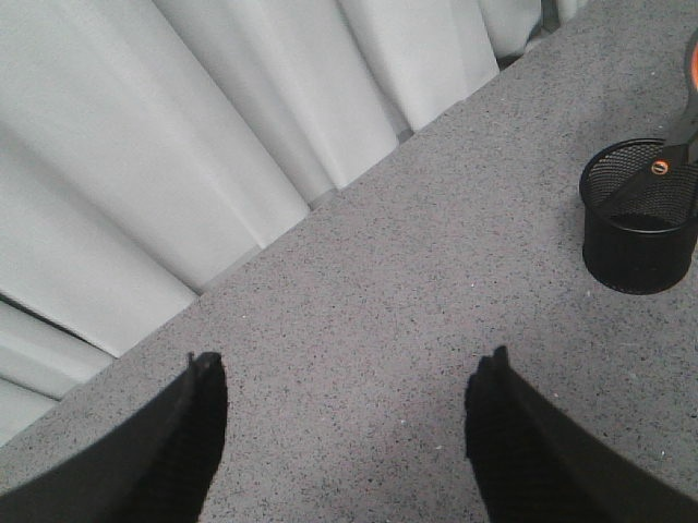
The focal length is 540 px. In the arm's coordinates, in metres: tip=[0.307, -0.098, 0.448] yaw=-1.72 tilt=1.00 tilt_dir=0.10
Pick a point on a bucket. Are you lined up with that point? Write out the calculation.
Bucket: at (638, 217)
Where the gripper would land if lowered vertically: below the picture
Offset right in the picture ≈ 0.150 m
Offset up in the picture ≈ 0.239 m
Picture right, in the arm's axes = (cos(yaw), sin(yaw)) = (cos(-1.72), sin(-1.72)) = (-0.149, -0.989)
Picture up, in the arm's axes = (-sin(yaw), cos(yaw)) = (0.989, -0.149)
Move = offset right × picture right + offset up × picture up = 0.150 × (-0.149, -0.989) + 0.239 × (0.989, -0.149) = (0.214, -0.184) m
New position = tip + move = (0.307, -0.098) + (0.214, -0.184) = (0.521, -0.282) m
Distance to move = √(0.214² + (-0.184)²) = 0.282 m
Lined up (within 0.02 m)? 0.282 ≥ 0.02, so no
